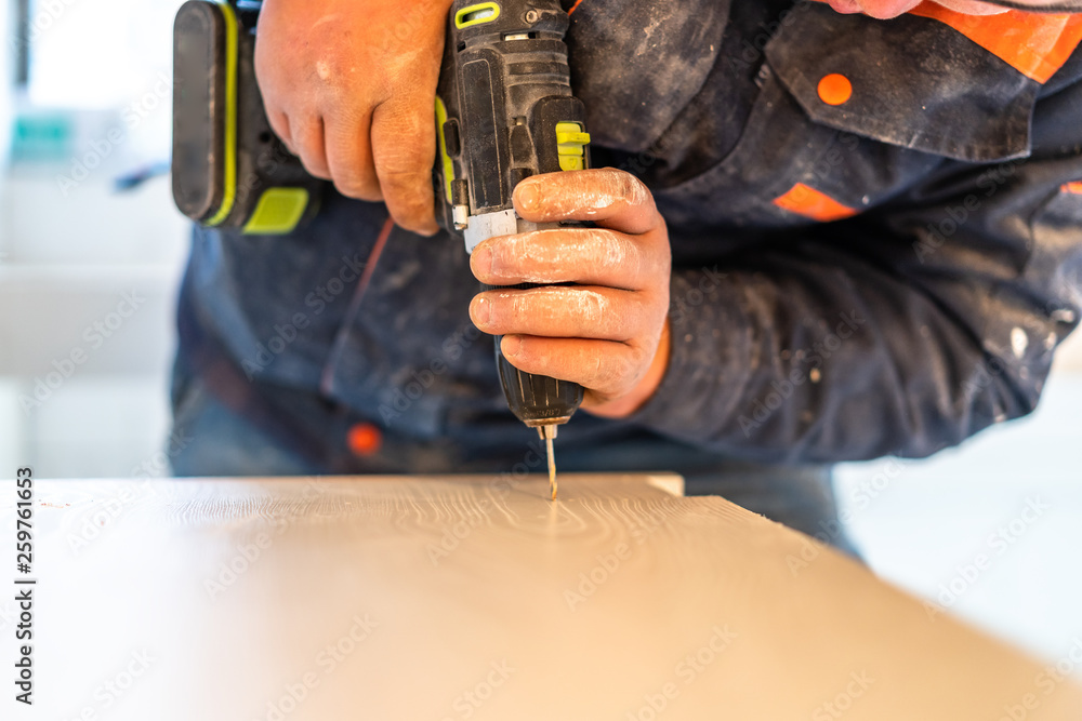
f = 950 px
Question: i need the depth for the drill bit at (x=552, y=456)
[cm]
Answer: The depth is 36.6 cm.

Question: Would you mind estimating how wide the drill bit at (x=552, y=456) is? [cm]
Answer: Approximately 0.4 cm.

